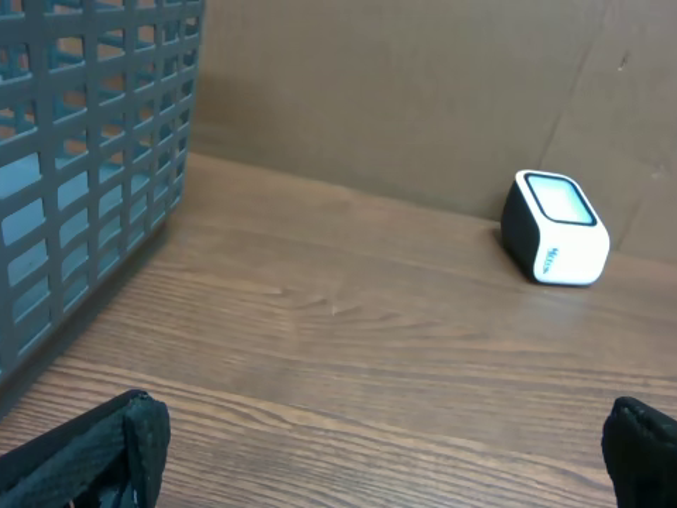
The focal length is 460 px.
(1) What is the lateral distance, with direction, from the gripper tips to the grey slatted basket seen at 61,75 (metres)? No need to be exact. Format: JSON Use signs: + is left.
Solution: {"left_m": 0.14}
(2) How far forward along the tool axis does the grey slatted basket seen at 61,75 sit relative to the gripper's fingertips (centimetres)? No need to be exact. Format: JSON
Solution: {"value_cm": 15}
